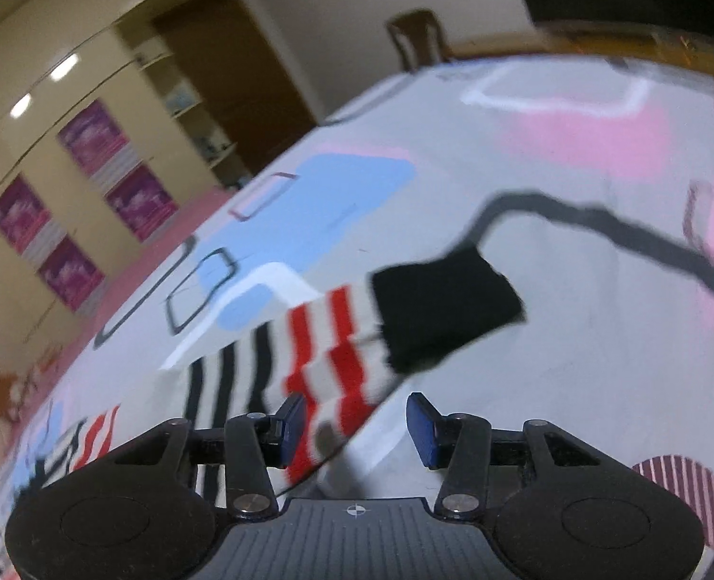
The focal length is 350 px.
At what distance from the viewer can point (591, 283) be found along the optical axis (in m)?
0.12

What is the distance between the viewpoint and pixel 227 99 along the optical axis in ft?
7.95

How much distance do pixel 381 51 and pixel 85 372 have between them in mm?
2331

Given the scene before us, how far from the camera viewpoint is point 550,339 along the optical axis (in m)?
0.11

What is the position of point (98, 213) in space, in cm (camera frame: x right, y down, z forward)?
(-169.3, -53.1, 185.6)

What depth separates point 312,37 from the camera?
2.21 meters

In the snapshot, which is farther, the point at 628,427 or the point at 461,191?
the point at 461,191

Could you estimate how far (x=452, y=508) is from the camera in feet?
0.17

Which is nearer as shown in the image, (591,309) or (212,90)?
(591,309)

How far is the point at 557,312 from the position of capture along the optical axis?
115 mm

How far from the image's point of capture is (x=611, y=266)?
0.12m

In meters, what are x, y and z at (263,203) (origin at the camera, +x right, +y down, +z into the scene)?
(-0.095, -0.089, 0.348)

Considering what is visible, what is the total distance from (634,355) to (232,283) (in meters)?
0.25

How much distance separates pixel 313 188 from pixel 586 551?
0.31 m

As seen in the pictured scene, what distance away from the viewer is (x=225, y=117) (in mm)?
2465

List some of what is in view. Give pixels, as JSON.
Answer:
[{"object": "sleeve", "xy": [309, 358]}]

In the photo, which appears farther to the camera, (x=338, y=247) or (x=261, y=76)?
(x=261, y=76)
